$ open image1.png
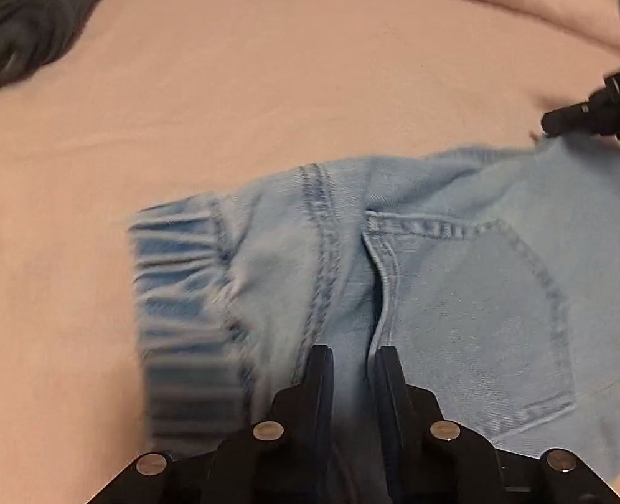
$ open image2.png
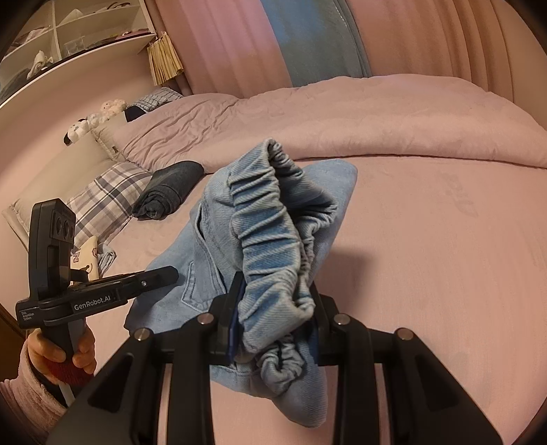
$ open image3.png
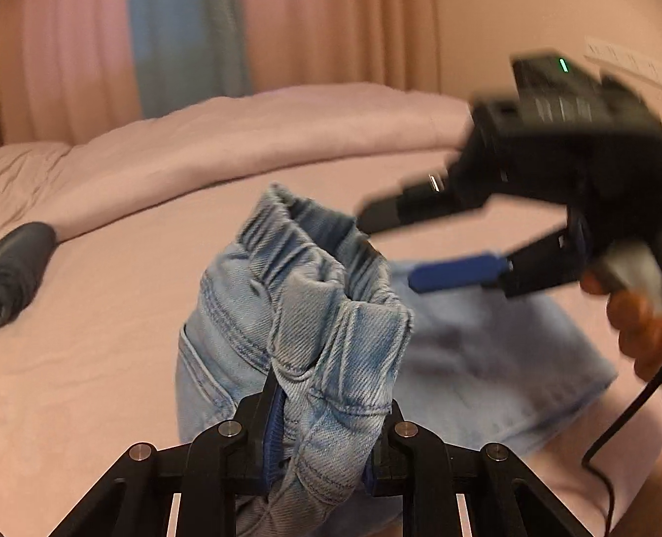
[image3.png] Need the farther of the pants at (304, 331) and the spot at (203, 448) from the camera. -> The pants at (304, 331).
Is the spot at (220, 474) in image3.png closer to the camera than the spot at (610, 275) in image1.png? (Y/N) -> Y.
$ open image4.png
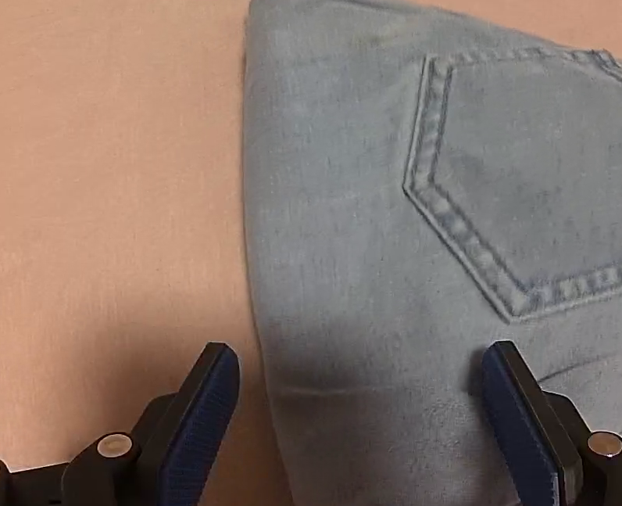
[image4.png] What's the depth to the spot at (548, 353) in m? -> 0.130 m.
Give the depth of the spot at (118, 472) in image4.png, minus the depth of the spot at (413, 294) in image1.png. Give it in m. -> -0.074 m.
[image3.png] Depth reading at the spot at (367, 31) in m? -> 0.901 m.
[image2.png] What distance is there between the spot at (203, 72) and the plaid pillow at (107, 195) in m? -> 1.121 m.
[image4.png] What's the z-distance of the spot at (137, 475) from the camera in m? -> 0.075 m.
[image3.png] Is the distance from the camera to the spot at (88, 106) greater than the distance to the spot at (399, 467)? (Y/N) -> Y.
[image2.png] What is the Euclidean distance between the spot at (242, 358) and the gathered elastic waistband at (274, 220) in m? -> 0.068 m.
